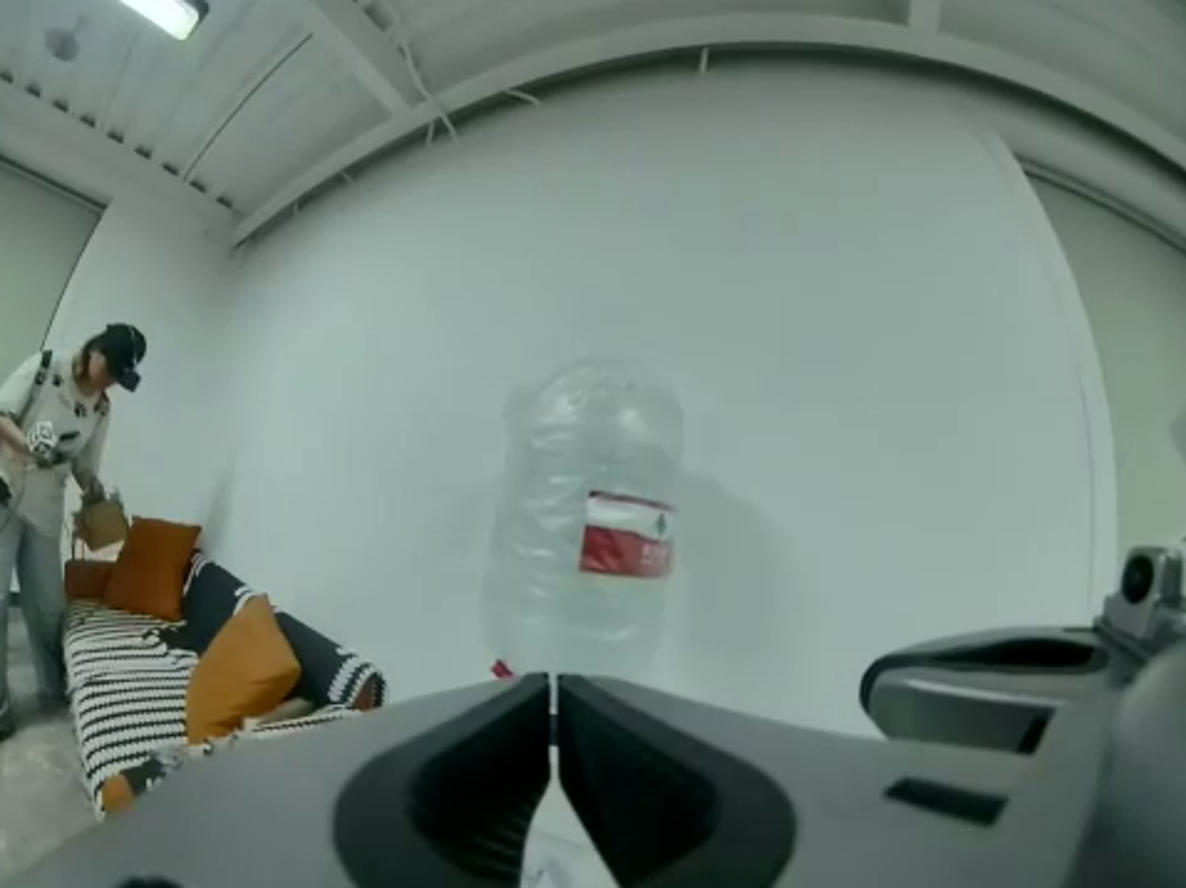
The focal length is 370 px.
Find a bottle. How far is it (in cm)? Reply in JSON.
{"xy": [586, 522], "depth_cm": 44.5}
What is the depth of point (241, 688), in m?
0.667
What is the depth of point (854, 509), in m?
0.561
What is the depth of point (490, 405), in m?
0.898
